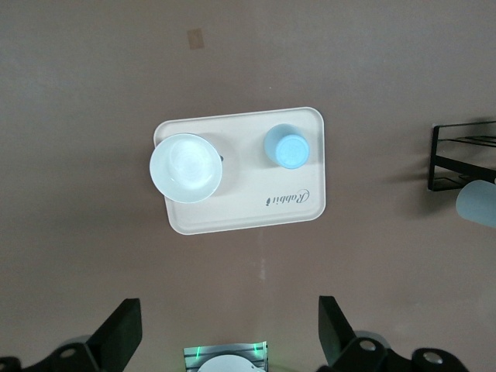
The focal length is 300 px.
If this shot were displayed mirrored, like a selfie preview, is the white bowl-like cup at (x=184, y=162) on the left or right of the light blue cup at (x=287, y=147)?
right
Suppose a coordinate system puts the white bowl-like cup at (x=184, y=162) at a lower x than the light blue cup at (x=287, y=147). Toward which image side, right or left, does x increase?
right
